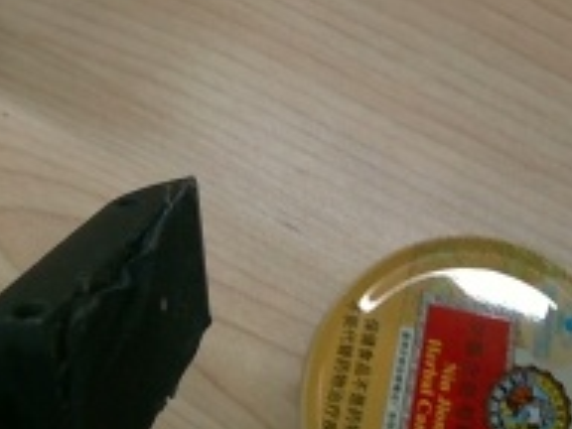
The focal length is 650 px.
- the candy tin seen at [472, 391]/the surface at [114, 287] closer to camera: The surface at [114, 287]
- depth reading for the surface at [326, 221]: 16.9 cm
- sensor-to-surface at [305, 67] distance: 18.1 cm
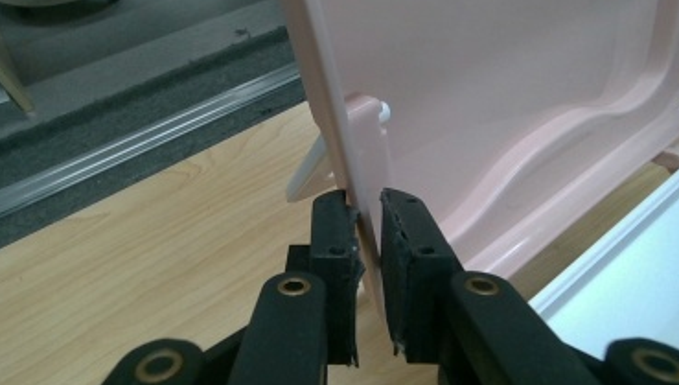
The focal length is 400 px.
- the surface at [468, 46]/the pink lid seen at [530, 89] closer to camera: The surface at [468, 46]
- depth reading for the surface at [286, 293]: 6.9 cm
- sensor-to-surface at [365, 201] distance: 10.9 cm
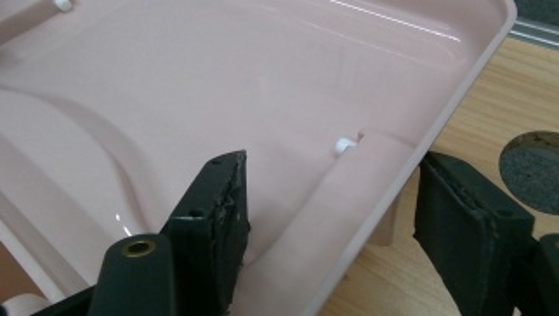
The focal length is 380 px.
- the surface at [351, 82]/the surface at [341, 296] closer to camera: The surface at [351, 82]
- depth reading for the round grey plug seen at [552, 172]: 18.9 cm
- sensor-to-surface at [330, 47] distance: 14.6 cm
